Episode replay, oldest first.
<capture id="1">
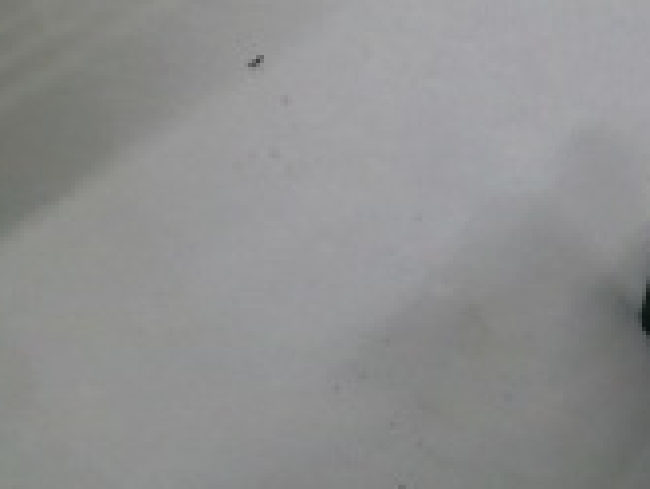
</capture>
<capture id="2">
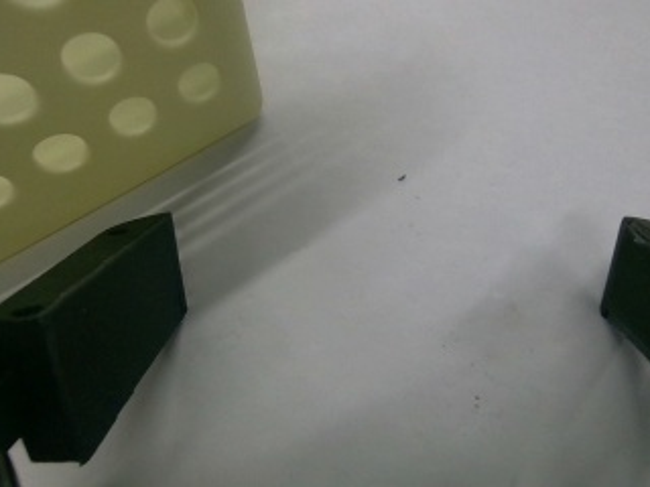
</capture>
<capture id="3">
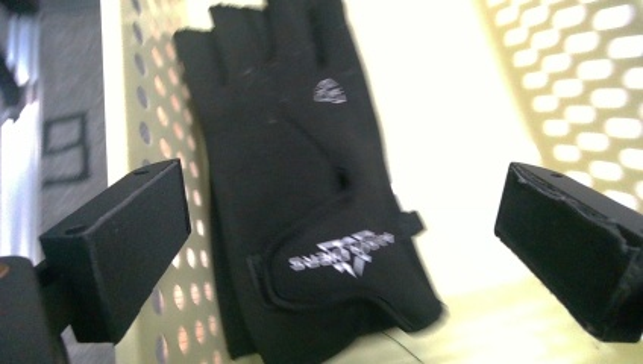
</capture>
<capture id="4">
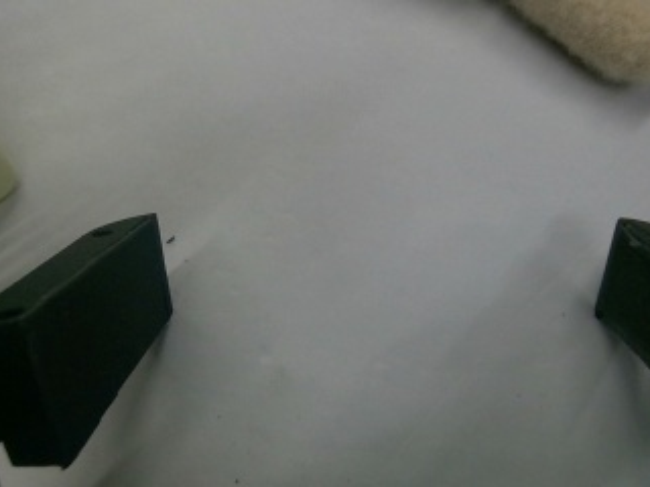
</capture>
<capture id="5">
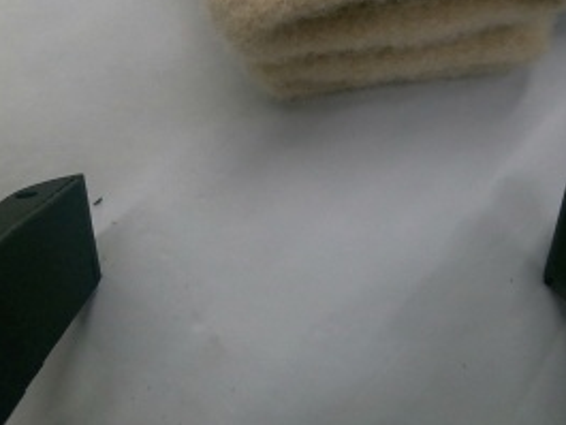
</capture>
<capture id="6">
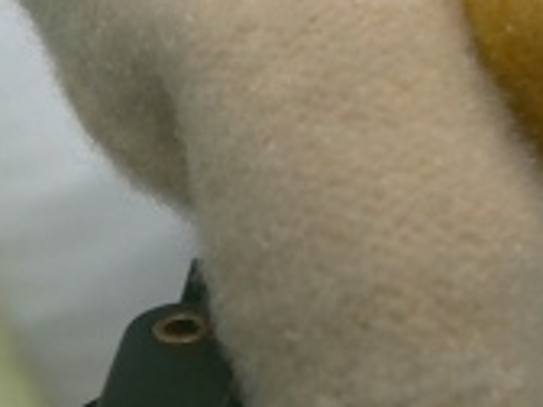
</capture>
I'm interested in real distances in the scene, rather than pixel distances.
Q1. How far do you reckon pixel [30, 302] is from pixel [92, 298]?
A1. 1.9 cm

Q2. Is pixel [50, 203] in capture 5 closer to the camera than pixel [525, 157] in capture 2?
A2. yes

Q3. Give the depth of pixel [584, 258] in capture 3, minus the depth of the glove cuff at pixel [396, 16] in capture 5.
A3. -2.7 cm

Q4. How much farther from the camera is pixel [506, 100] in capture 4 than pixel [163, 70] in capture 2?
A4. 2.8 cm

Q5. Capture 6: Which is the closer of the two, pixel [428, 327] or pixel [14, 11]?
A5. pixel [428, 327]

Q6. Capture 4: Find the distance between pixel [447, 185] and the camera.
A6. 10.9 cm

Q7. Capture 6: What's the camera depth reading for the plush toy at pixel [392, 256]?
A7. 6.4 cm

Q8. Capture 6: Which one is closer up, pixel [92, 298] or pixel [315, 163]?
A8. pixel [315, 163]

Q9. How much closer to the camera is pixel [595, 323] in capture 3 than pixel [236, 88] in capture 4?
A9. 6.4 cm

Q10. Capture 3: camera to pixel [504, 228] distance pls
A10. 8.4 cm

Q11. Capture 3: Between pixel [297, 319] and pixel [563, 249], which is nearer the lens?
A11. pixel [563, 249]

